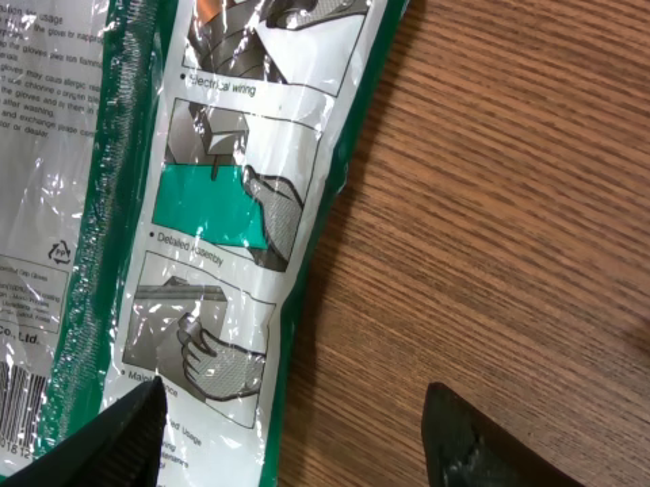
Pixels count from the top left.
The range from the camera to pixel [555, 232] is 4.7 inches.
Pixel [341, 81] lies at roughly 4.4 inches from the camera.
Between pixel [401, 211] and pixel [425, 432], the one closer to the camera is pixel [425, 432].
